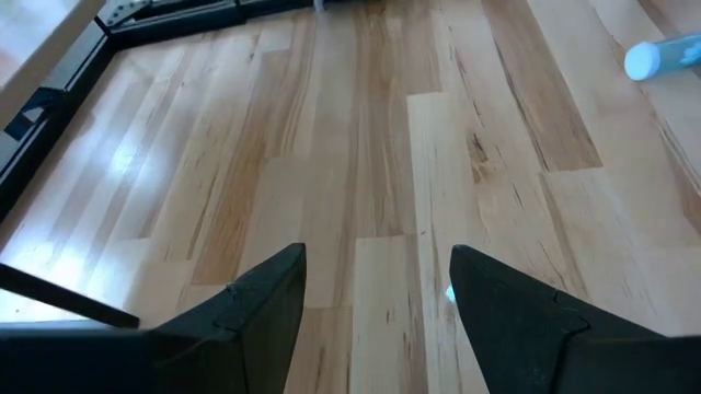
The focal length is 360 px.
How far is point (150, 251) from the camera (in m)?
0.288
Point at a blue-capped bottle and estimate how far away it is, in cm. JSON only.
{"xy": [653, 58], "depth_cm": 26.3}
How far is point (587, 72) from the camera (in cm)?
29.5
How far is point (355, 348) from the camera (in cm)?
21.2
